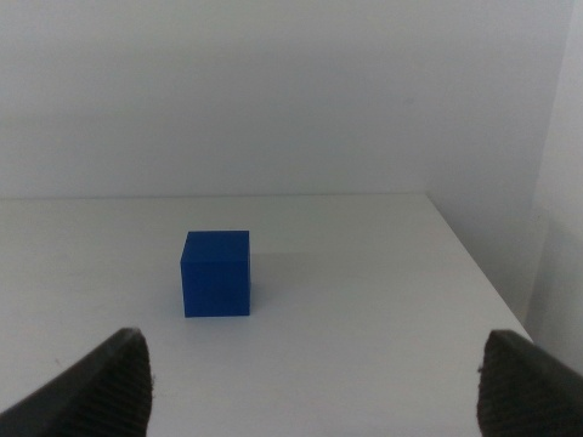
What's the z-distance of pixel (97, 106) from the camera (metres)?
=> 0.606m
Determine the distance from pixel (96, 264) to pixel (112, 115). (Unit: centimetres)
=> 19.2cm
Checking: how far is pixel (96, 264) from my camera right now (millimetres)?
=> 501mm
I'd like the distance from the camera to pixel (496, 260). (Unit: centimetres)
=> 71.5cm
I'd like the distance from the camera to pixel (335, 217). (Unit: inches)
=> 23.7in
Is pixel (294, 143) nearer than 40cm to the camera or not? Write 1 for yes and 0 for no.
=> 0
